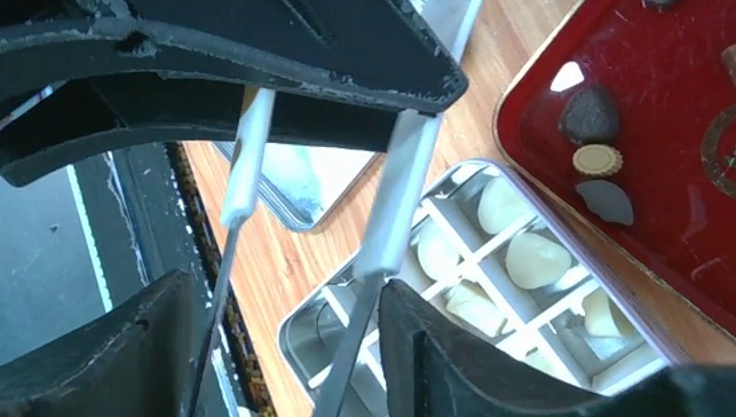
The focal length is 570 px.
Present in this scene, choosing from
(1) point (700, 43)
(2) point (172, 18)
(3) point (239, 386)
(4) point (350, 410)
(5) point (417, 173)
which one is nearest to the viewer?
(2) point (172, 18)

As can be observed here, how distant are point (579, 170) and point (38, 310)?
531 mm

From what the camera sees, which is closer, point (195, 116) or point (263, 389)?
point (195, 116)

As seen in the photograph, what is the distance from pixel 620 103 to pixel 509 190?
7.7cm

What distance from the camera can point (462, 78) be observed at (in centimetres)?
14.7

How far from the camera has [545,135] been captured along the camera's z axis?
35.3 centimetres

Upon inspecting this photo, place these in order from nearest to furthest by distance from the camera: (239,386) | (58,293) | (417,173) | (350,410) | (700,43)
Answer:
(417,173) → (700,43) → (350,410) → (239,386) → (58,293)

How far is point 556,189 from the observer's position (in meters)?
0.34

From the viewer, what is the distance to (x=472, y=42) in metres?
0.38

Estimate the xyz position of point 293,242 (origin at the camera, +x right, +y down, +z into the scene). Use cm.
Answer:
(-5.8, 2.6, 43.3)

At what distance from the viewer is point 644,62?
0.33 meters

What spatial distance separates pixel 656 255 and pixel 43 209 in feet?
1.79

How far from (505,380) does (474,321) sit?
0.920ft

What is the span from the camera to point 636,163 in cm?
33.3

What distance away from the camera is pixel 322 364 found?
0.39 m

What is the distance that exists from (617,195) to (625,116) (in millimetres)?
46

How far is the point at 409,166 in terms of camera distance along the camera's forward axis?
5.92 inches

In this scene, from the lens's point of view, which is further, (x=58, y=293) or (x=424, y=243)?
(x=58, y=293)

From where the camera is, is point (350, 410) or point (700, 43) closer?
point (700, 43)

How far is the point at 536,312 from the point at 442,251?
64 millimetres

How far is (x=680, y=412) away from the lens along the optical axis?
36 mm

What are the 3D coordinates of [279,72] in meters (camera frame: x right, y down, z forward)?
(-0.020, -0.030, 0.128)

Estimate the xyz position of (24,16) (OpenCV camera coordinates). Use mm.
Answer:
(-71, -40, 111)
